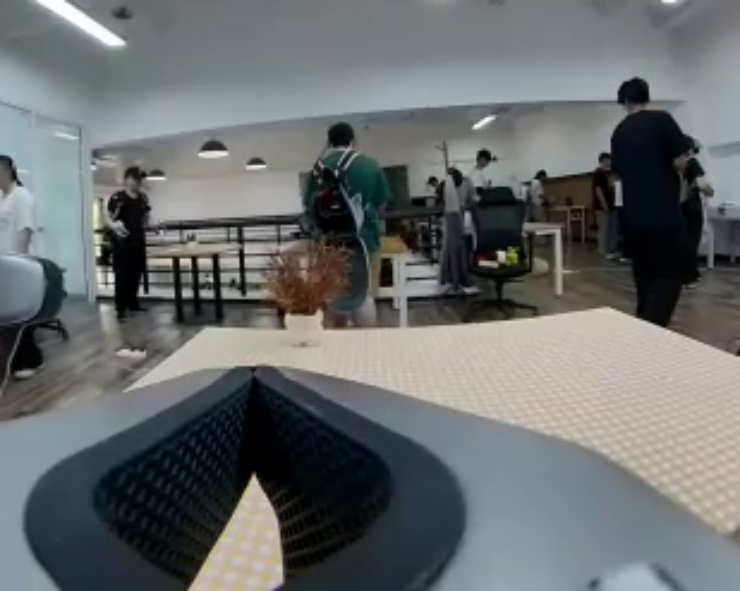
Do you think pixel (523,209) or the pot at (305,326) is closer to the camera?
The pot at (305,326)

